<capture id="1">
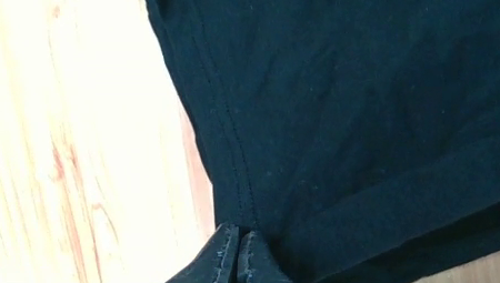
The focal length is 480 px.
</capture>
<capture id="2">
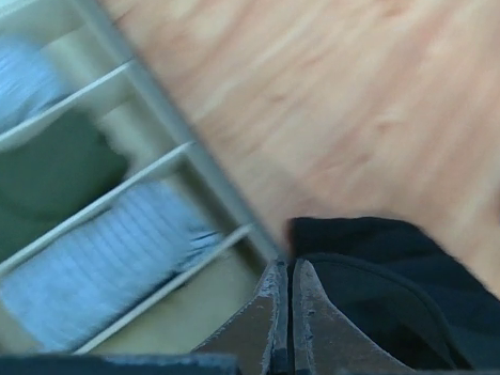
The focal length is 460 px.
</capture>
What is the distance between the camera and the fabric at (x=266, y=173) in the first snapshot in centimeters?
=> 20.2
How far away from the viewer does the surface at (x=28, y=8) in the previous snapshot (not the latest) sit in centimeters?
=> 23.3
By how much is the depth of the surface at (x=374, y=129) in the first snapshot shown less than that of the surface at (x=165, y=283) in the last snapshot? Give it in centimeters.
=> 6.2
